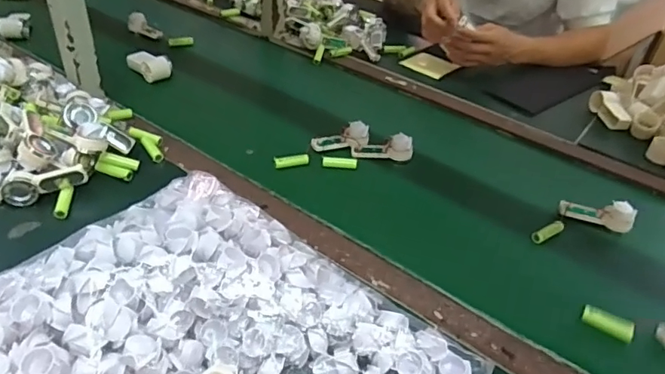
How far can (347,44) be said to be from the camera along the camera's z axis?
1.067 metres

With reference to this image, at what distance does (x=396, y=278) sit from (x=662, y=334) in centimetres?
28.7

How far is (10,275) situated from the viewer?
1.438 feet

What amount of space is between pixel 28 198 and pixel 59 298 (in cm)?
23.9

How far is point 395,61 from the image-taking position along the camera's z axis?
1055 millimetres

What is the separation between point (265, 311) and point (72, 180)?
1.118 ft

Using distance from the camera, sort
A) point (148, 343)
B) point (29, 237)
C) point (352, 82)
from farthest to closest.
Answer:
1. point (352, 82)
2. point (29, 237)
3. point (148, 343)

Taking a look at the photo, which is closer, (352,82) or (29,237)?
(29,237)

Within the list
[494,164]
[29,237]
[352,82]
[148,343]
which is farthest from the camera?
[352,82]

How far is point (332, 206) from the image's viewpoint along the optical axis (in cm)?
72.5

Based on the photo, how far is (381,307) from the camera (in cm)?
50.2

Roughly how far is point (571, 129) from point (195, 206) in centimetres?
70.8

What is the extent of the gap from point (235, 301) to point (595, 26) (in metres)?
1.050

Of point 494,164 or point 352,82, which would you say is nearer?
point 494,164

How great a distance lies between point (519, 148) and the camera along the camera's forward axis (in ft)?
2.801

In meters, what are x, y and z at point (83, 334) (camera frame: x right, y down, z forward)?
(-0.197, 0.117, 0.396)

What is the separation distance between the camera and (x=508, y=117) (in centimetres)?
88.9

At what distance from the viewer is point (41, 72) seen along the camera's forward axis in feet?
2.670

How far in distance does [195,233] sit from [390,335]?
209mm

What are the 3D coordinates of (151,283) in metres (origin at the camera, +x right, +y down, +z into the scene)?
(-0.160, 0.086, 0.442)

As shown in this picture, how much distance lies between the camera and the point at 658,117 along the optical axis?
0.863 meters

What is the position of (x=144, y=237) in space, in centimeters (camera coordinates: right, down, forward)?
(-18.0, 4.9, 48.0)

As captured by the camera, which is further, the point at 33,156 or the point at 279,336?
the point at 33,156
